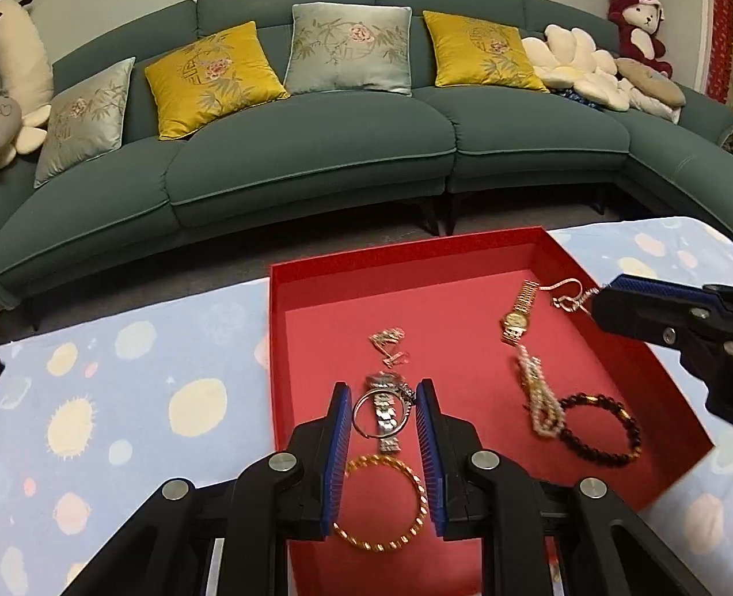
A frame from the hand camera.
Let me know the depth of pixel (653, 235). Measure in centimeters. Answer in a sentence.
The distance between the lens and pixel (653, 235) is 36.7 centimeters.
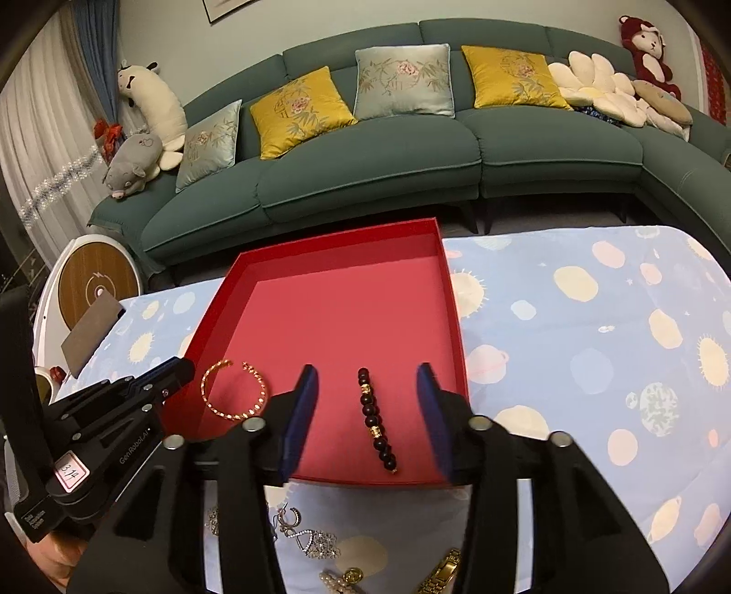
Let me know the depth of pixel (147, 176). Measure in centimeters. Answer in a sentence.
The distance between the lens and pixel (147, 176) is 97.7 centimeters.
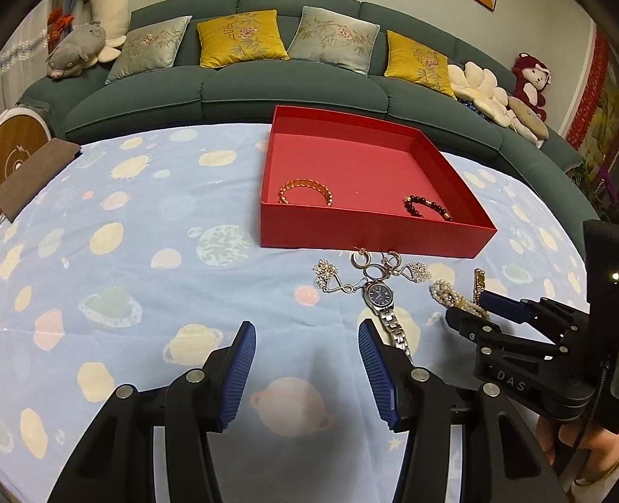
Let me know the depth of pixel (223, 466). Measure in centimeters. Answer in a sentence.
The distance between the lens and pixel (223, 466) is 10.2 centimeters.
